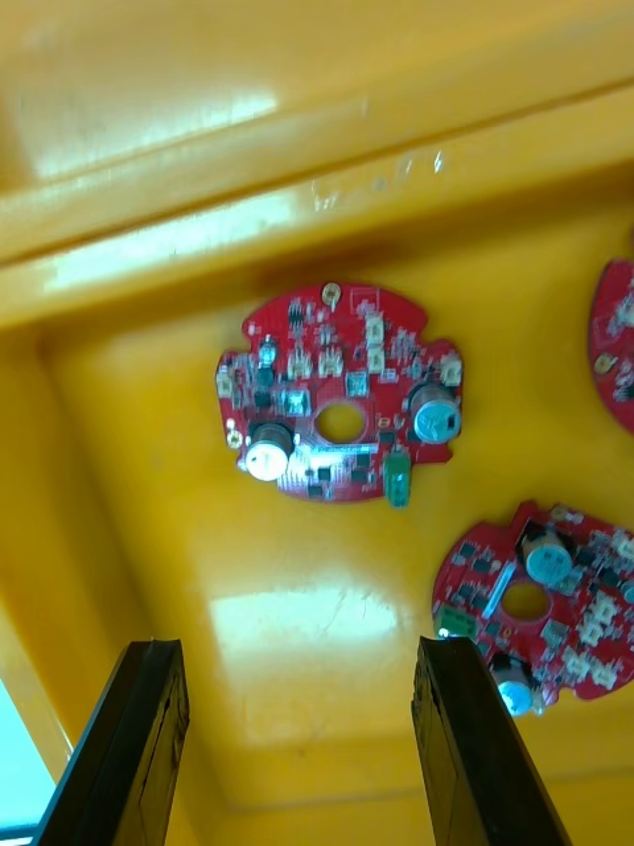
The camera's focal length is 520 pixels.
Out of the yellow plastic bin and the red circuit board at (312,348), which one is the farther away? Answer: the red circuit board
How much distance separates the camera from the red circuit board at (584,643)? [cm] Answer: approx. 21.3 cm
